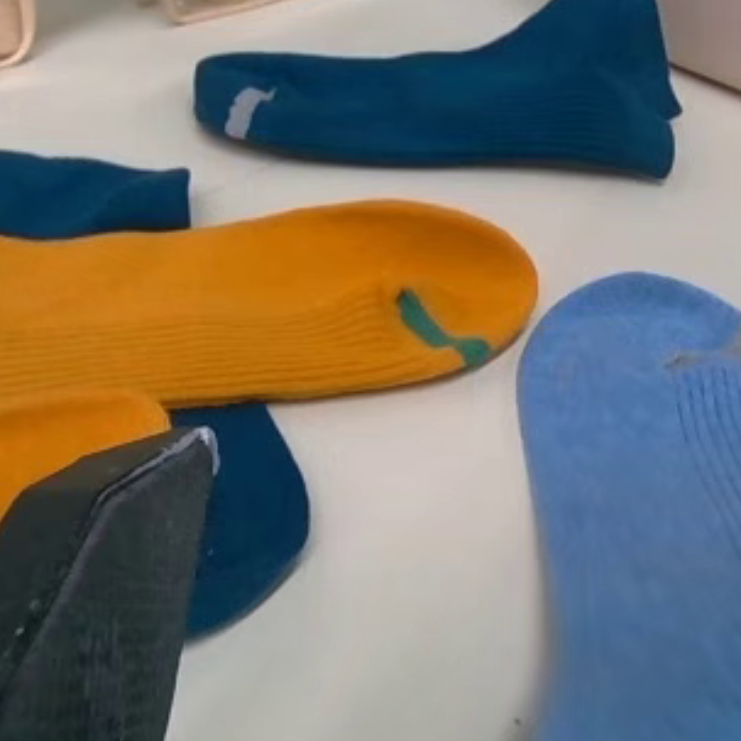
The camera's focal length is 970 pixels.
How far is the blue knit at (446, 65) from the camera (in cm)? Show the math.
True size ≈ 18.5 cm
Edge pixels: (222, 55), (669, 76)
Apparent size = √((669 - 222)² + (76 - 55)²) = 447 px
Depth = focal length × true size / apparent size = 970 × 18.5 / 447 = 40.1 cm
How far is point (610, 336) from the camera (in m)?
0.292
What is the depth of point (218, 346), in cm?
27.5
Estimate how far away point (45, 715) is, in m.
0.062
